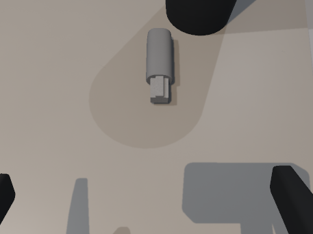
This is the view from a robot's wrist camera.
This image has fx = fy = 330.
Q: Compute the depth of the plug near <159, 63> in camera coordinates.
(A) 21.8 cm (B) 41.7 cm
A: A
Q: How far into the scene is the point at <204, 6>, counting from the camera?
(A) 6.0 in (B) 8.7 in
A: B
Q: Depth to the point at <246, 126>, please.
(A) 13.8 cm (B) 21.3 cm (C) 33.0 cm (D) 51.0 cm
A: B
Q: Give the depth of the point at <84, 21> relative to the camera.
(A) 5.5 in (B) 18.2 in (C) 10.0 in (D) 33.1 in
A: C
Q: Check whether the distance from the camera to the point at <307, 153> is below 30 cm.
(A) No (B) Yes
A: B
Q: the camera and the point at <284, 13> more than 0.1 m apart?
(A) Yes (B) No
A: A
